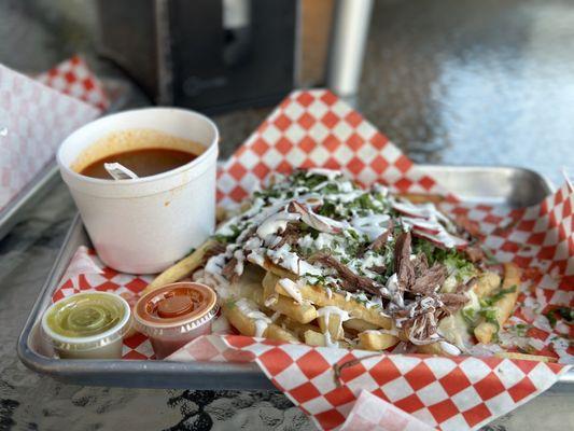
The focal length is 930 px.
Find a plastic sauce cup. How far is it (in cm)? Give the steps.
Position in the image: (87, 325)
Endpoints: (43, 331), (129, 320)
Apparent size = √((129 - 43)² + (331 - 320)²) = 87 px
True size ≈ 4.6 cm
Distance = focal length × true size / apparent size = 930 × 4.6 / 87 = 49.2 cm
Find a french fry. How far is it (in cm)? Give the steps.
Position in the image: (334, 300)
Endpoints: (265, 267), (391, 325)
Apparent size = √((391 - 265)² + (325 - 267)²) = 139 px
True size ≈ 7.5 cm
Distance = focal length × true size / apparent size = 930 × 7.5 / 139 = 50.2 cm
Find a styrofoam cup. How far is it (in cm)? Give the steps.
Position in the image: (145, 200)
Endpoints: (128, 272), (167, 108)
Apparent size = √((167 - 128)² + (272 - 108)²) = 169 px
True size ≈ 10.1 cm
Distance = focal length × true size / apparent size = 930 × 10.1 / 169 = 55.6 cm
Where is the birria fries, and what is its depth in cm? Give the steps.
Position in the image: (351, 269)
Endpoints: (167, 269), (516, 299)
Apparent size = √((516 - 167)² + (299 - 269)²) = 350 px
True size ≈ 20.1 cm
Distance = focal length × true size / apparent size = 930 × 20.1 / 350 = 53.4 cm
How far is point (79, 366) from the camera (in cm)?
47.0
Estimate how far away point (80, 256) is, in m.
0.566
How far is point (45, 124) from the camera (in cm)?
65.4
